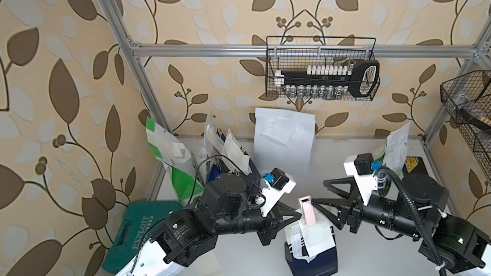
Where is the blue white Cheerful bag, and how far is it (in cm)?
(214, 142), 91.7 cm
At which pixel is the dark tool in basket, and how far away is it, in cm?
(480, 117), 76.2 cm
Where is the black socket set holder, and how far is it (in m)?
(358, 77), 0.848 m
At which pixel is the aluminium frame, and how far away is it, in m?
(484, 52), 0.898 m
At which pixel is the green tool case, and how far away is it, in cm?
(141, 218), 92.4 cm
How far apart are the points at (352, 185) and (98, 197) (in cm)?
73.6
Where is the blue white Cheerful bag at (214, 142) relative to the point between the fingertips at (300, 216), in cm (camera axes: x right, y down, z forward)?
-27.0, -18.8, 31.3
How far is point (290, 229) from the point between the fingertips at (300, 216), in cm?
4.0
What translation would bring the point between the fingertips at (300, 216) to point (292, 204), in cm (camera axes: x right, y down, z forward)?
-2.0, -2.9, -2.0
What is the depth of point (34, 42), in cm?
61.1
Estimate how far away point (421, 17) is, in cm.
86.0
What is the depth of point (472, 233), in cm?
44.6
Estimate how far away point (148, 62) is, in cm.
100.1
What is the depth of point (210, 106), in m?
1.139
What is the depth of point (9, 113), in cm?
55.0
